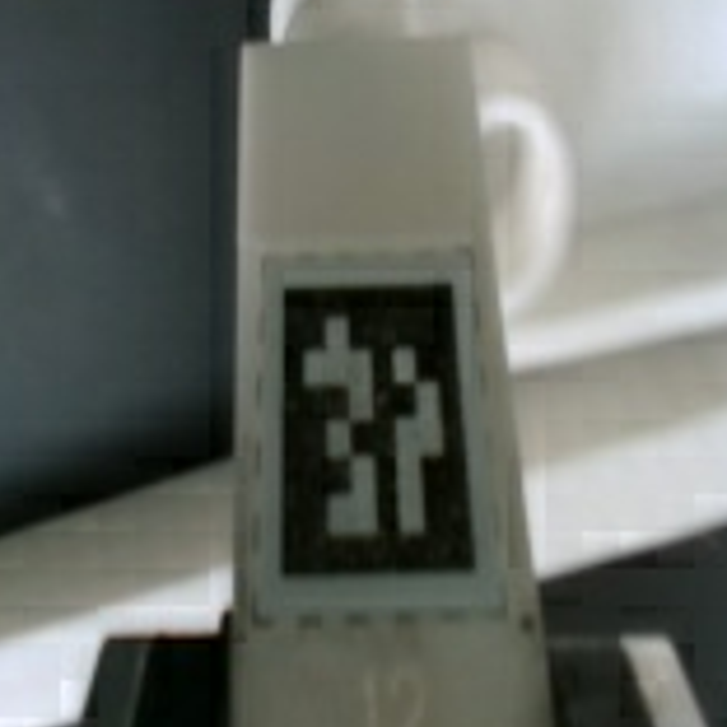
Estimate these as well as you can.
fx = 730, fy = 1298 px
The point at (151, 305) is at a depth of 21 cm.
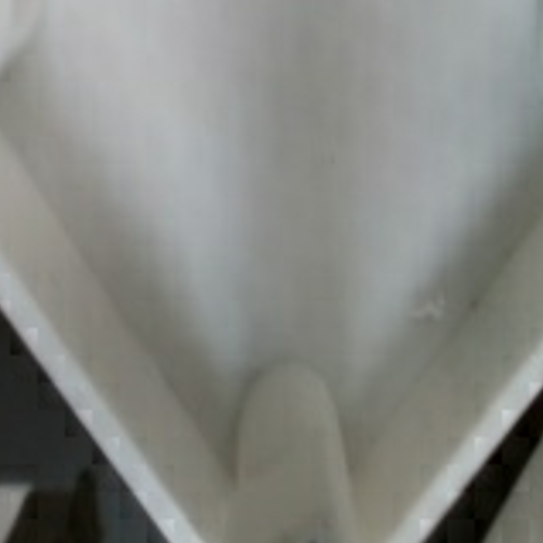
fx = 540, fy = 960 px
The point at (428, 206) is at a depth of 15 cm.
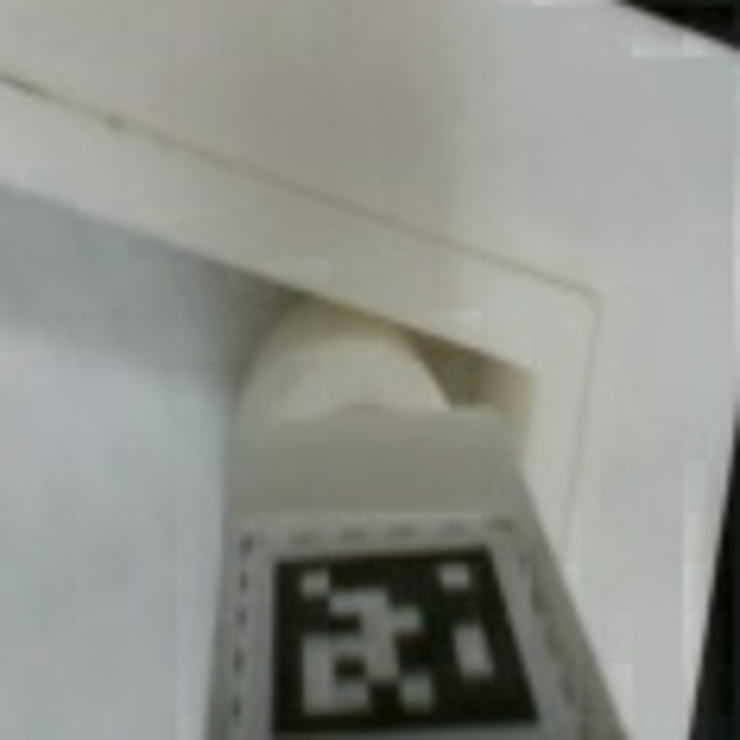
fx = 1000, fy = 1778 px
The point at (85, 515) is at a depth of 15 cm.
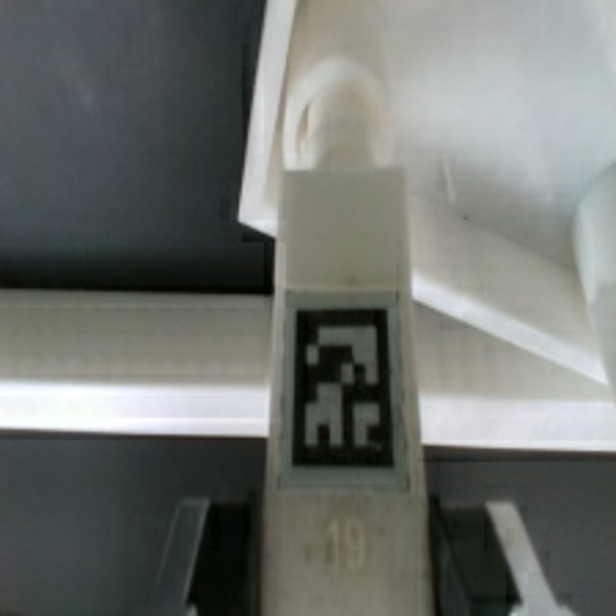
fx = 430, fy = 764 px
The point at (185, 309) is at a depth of 20 cm.
